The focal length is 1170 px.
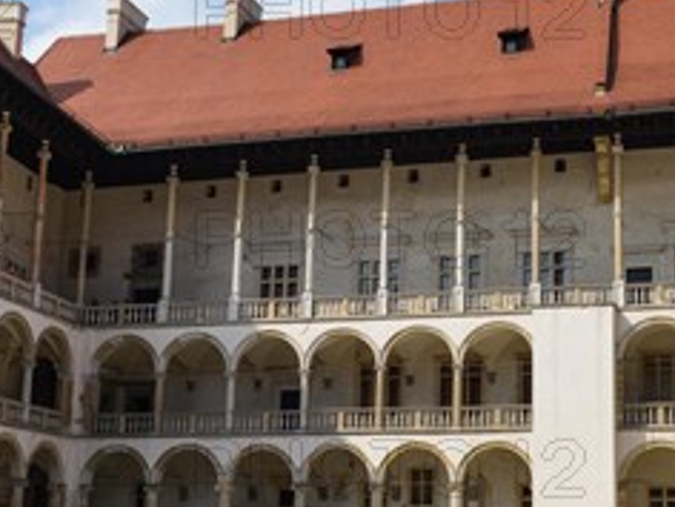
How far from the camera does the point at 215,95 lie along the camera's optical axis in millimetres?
41279

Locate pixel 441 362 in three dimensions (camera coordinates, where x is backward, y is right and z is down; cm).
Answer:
(-3723, 335, 348)

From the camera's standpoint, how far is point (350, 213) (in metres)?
38.6

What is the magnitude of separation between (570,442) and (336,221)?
36.8 feet

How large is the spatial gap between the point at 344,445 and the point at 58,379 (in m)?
9.66

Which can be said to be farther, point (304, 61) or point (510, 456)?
point (304, 61)

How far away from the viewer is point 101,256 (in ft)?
136

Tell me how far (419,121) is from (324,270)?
6.37 m

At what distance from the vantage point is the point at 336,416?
35781 millimetres

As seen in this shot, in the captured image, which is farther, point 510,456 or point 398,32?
point 398,32

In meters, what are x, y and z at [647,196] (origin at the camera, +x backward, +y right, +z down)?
(-35.64, 9.63, -1.80)

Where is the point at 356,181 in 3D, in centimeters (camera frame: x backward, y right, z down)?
(-3860, 65, -232)

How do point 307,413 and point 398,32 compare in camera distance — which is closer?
point 307,413

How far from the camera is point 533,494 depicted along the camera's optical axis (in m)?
32.7

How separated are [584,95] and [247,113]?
1124 centimetres

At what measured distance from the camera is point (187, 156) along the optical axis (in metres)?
38.8

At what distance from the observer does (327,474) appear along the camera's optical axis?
37.3m

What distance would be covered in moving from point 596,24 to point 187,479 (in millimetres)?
20416

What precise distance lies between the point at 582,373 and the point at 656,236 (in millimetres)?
5722

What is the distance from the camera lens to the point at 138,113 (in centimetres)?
4136

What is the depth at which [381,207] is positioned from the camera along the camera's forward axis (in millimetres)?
37884
